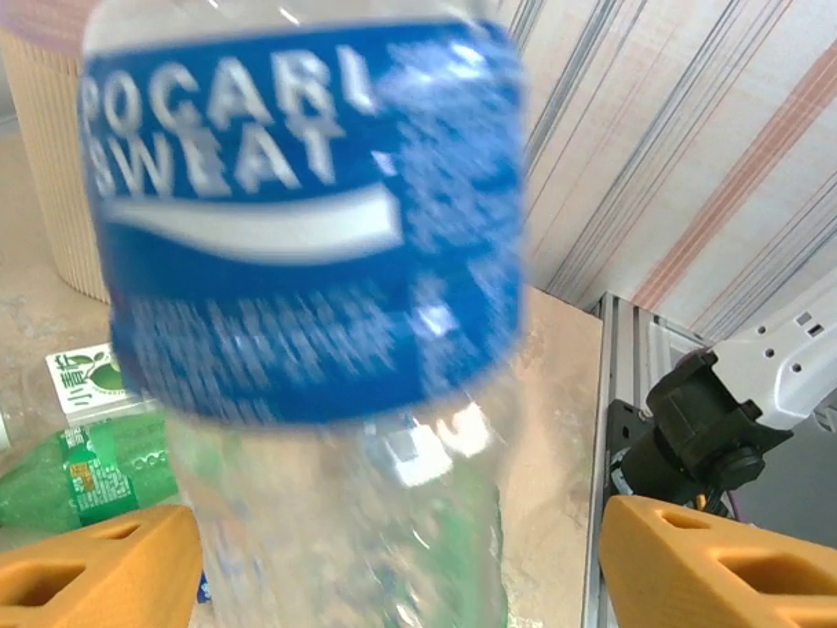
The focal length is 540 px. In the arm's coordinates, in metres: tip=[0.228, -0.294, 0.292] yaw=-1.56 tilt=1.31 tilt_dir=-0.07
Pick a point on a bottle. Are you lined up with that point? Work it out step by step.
Bottle: at (302, 276)
Going straight down, the gripper lands at: (395, 522)
Error right in the picture ≈ -0.025 m
Error up in the picture ≈ 0.001 m
Picture right, in the arm's axes = (cos(yaw), sin(yaw)) = (cos(-1.56), sin(-1.56)) = (0.011, -1.000)
Picture up, in the arm's axes = (-sin(yaw), cos(yaw)) = (1.000, 0.011)
Move = error right × picture right + error up × picture up = -0.025 × (0.011, -1.000) + 0.001 × (1.000, 0.011) = (0.001, 0.025) m
Target = tip + move = (0.228, -0.294) + (0.001, 0.025) = (0.229, -0.269) m
Distance to move = √(0.001² + 0.025²) = 0.025 m
Lined up (within 0.02 m)? 0.025 ≥ 0.02, so no
